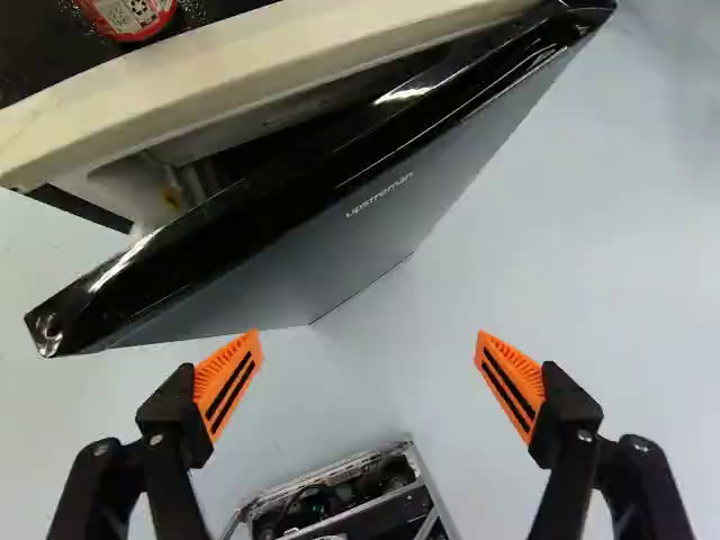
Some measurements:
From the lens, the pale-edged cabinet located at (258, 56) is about 181 mm away.
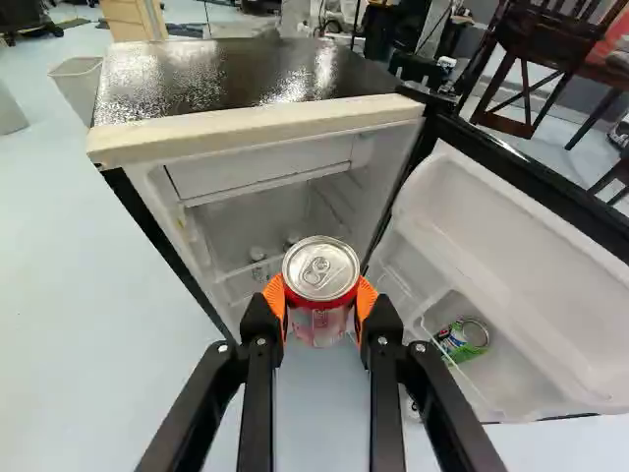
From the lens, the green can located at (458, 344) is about 420 mm away.
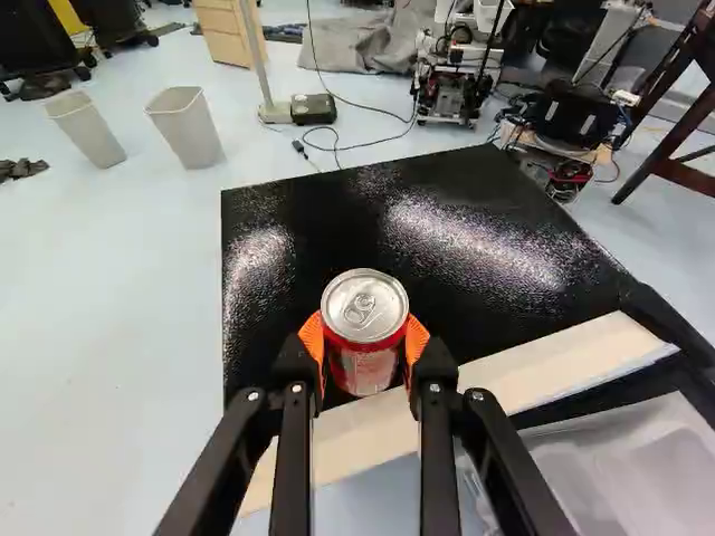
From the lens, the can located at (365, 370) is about 187 mm away.
